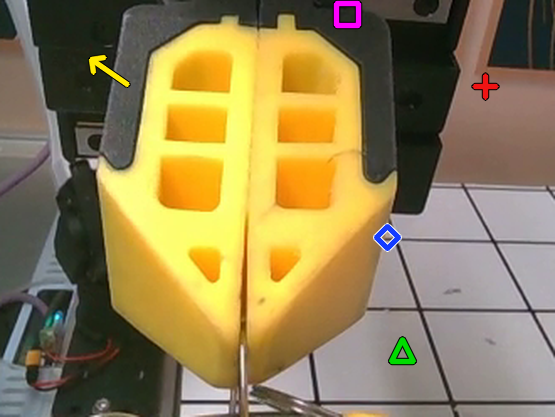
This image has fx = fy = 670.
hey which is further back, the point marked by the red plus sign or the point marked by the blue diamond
point marked by the red plus sign
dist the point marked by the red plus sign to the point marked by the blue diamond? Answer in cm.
24.1
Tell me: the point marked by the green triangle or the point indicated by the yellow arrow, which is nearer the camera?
point indicated by the yellow arrow
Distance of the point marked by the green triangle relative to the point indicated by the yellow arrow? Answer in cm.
42.8
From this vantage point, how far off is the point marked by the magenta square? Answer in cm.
13.2
